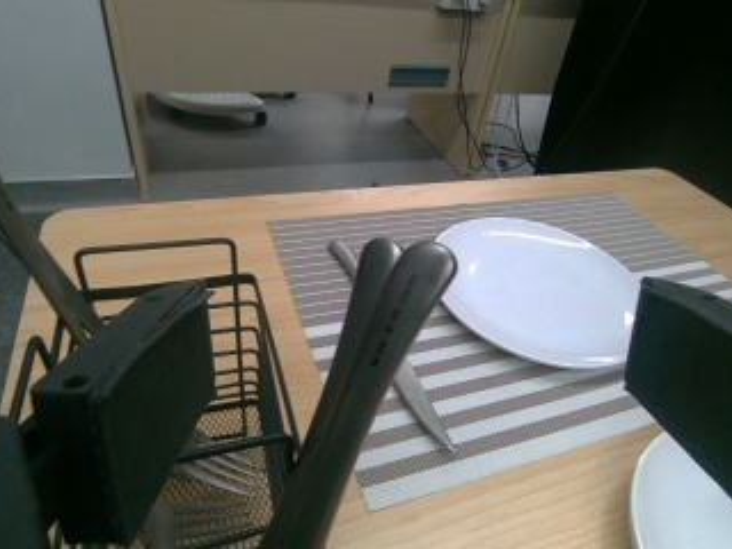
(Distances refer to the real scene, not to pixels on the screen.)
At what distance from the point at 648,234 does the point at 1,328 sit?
1229 millimetres

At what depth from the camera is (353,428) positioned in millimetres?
141

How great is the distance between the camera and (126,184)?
1.500 meters

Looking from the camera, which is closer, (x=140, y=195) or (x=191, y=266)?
(x=191, y=266)

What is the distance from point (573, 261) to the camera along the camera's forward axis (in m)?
0.492

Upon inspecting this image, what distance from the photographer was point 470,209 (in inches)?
22.11

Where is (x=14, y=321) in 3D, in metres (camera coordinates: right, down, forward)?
(-0.770, 0.103, 1.083)

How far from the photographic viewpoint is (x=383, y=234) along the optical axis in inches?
19.66

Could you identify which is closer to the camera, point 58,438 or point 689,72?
point 58,438

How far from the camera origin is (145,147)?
1.567 metres

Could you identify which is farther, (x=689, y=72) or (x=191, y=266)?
(x=689, y=72)

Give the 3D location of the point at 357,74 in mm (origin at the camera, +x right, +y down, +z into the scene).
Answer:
(-25, -620, 1534)

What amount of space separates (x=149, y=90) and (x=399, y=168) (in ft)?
2.912

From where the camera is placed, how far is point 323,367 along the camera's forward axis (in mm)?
359

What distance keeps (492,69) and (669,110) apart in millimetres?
551

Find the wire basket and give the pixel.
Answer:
(227, 344)

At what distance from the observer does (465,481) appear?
0.304 m

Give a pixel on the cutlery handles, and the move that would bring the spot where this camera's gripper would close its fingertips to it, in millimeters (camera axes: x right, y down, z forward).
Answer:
(362, 378), offset (-11, 22, 27)

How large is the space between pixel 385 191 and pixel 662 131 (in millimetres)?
1320
